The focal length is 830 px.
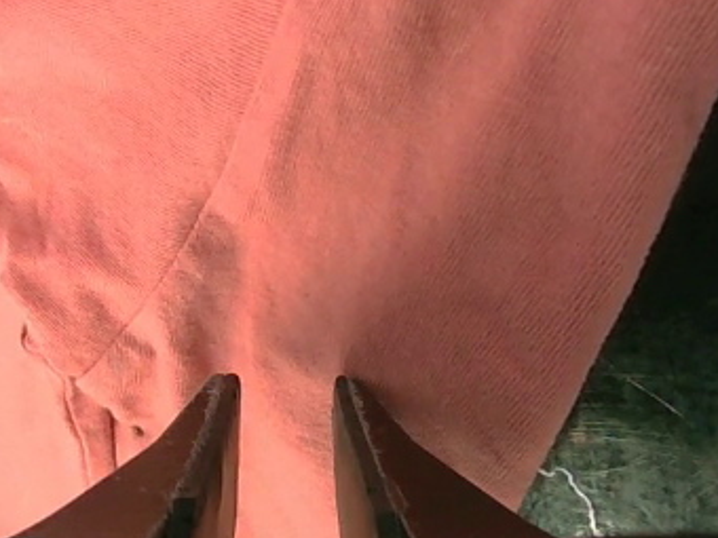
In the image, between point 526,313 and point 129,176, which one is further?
point 129,176

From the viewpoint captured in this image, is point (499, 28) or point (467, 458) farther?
point (467, 458)

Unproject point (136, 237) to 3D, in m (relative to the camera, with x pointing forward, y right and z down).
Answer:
(0.161, -0.044, -0.006)

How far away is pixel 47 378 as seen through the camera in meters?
0.209

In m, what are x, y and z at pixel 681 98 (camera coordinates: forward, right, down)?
(0.100, 0.038, -0.020)

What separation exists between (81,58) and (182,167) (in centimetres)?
2.8

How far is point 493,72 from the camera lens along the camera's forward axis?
10.9 cm

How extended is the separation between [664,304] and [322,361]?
5.9 centimetres

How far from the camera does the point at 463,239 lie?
122mm

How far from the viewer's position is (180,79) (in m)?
0.139

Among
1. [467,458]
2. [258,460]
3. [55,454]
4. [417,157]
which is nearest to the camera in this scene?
[417,157]

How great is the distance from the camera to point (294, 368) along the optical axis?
6.00 inches

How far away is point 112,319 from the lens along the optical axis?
0.172 meters

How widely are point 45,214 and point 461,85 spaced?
0.101 meters

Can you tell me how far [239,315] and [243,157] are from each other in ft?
0.104

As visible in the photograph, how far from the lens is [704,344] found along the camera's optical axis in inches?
4.62

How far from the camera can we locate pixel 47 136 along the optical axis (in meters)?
0.164

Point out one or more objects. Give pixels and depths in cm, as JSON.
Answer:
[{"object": "coral cloth", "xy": [286, 389], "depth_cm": 15.6}]
